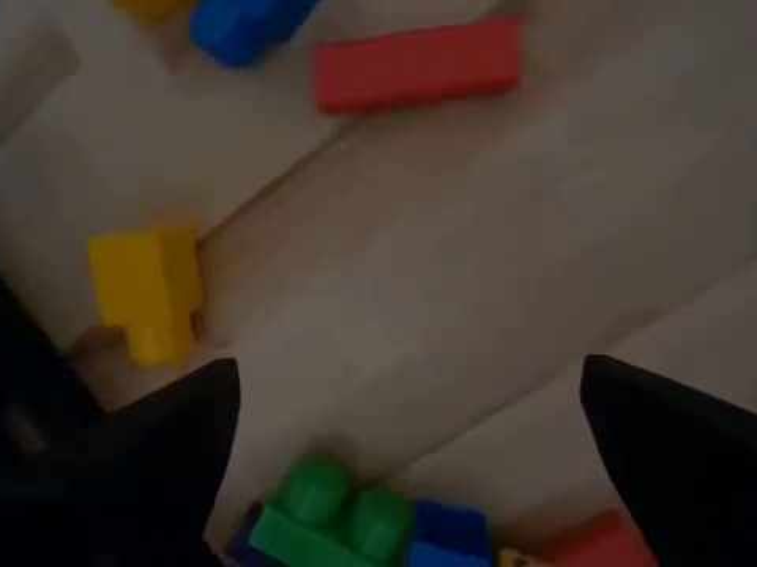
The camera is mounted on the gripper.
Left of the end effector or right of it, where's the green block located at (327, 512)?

left

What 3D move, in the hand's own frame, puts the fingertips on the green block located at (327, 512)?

2.8 cm left, 10.7 cm down and 7.3 cm forward

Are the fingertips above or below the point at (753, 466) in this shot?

above

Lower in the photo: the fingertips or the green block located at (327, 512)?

the green block located at (327, 512)

